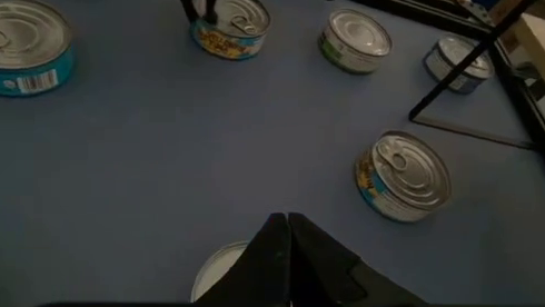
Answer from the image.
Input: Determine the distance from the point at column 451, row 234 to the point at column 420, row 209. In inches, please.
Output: Around 2.4 inches
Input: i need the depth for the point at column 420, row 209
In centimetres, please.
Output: Around 31.8 centimetres
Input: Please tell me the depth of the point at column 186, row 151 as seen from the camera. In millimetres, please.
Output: Around 303 millimetres
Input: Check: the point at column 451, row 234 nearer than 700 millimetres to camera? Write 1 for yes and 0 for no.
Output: 1
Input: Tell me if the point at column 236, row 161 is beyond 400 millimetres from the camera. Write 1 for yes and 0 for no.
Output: 0
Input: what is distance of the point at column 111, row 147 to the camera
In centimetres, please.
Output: Around 28.1 centimetres
